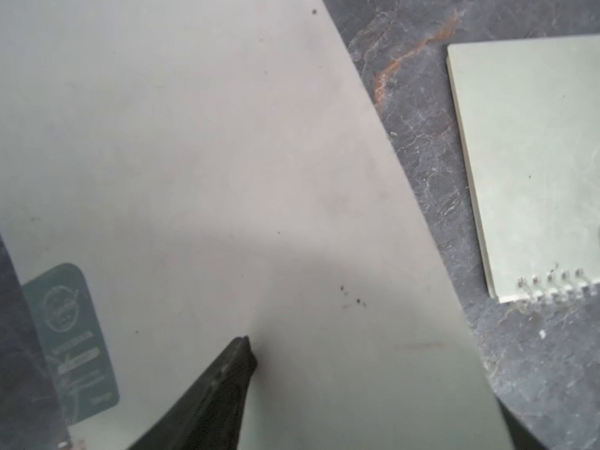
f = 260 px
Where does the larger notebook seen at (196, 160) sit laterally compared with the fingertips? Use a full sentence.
The lateral offset of the larger notebook seen at (196, 160) from the gripper fingertips is 58 mm to the left.

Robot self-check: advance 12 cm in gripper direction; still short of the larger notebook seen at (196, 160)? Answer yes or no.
No.

